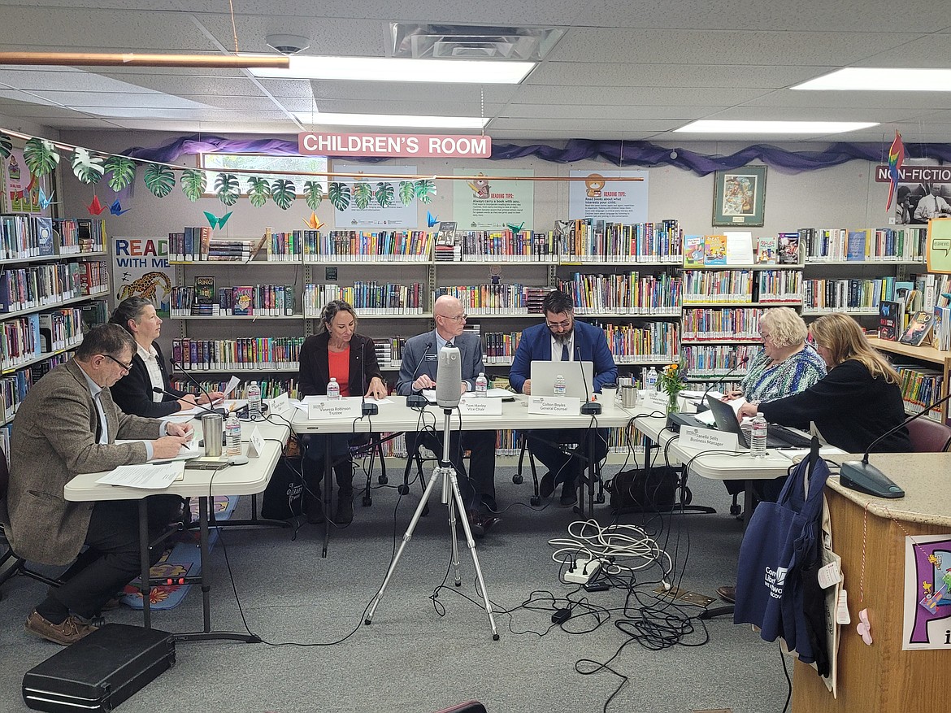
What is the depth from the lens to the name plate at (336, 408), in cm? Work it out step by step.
Opposite edges: (307, 408), (361, 408)
True size across the view ≈ 29.7 cm
Apparent size = 361 - 307 = 54 px
Focal length ≈ 800 px
Depth = focal length * true size / apparent size = 800 * 29.7 / 54 = 440.0 cm
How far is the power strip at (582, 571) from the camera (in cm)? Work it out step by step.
Opposite edges: (563, 580), (600, 561)
True size across the view ≈ 21.7 cm
Apparent size = sqrt((600 - 563)^2 + (580 - 561)^2) = 42 px
Depth = focal length * true size / apparent size = 800 * 21.7 / 42 = 413.3 cm
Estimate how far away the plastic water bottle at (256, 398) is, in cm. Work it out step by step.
Opposite edges: (253, 381), (256, 420)
True size across the view ≈ 22.1 cm
Apparent size = sqrt((256 - 253)^2 + (420 - 381)^2) = 39 px
Depth = focal length * true size / apparent size = 800 * 22.1 / 39 = 453.3 cm
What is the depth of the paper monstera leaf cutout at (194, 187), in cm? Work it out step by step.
Opposite edges: (193, 168), (193, 201)
True size across the view ≈ 18.7 cm
Apparent size = 201 - 168 = 33 px
Depth = focal length * true size / apparent size = 800 * 18.7 / 33 = 453.3 cm
